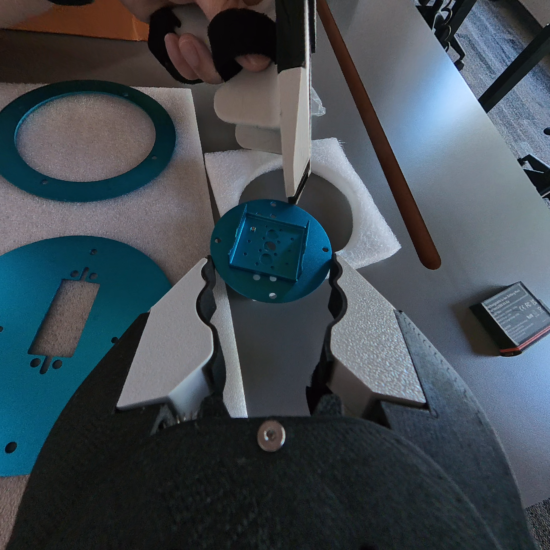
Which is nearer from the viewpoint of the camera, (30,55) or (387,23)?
(30,55)

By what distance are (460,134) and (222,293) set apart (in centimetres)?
31.7

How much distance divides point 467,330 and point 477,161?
19.5 cm

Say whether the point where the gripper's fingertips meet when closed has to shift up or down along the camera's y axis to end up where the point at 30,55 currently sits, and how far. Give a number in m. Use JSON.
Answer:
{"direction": "up", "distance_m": 0.173}

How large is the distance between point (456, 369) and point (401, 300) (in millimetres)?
58

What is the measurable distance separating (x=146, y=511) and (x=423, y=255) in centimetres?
21.9

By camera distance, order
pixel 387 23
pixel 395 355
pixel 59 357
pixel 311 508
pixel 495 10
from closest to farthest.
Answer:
pixel 311 508, pixel 395 355, pixel 59 357, pixel 387 23, pixel 495 10

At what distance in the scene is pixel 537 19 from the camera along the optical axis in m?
2.14

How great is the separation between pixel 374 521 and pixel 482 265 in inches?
9.16

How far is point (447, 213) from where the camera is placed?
21.4 centimetres

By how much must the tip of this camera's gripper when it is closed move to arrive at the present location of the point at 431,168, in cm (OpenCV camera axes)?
(15.9, -9.5, 7.9)

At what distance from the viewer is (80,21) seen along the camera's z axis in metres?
0.20

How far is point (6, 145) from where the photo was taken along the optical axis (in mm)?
157

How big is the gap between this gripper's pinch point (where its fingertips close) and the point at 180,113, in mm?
155

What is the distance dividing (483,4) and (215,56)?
3.79m

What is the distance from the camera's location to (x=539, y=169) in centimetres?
124.2

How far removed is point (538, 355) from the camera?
17.6 cm

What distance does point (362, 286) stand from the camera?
0.10m

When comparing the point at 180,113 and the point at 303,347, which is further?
the point at 180,113

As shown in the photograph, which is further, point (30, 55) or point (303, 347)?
point (30, 55)

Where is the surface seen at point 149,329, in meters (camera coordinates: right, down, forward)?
(-0.044, 0.019, 0.082)

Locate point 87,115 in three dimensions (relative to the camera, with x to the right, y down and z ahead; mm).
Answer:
(-146, -125, 180)

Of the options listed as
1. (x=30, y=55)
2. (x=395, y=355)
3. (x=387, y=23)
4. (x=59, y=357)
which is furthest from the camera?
(x=387, y=23)

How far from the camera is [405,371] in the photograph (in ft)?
0.22

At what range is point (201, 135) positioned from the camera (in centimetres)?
19.6

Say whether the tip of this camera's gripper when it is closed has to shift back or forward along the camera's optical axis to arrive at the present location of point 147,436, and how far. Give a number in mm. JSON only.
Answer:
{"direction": "back", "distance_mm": 100}

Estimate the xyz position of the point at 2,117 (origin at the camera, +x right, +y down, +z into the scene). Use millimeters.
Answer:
(-194, -113, 164)
